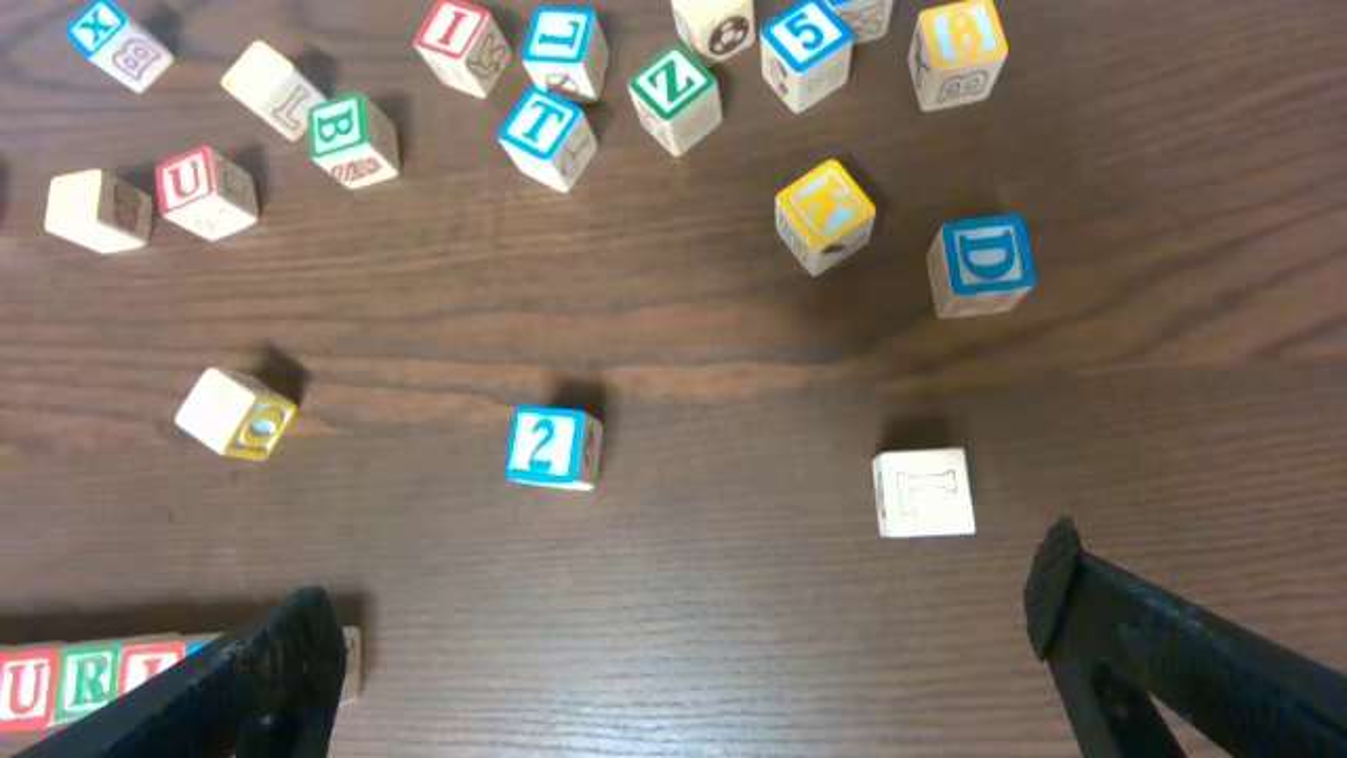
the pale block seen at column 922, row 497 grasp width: 3 cm
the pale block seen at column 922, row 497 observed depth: 24 cm
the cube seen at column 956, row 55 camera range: 28 cm
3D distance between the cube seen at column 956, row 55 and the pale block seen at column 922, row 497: 18 cm
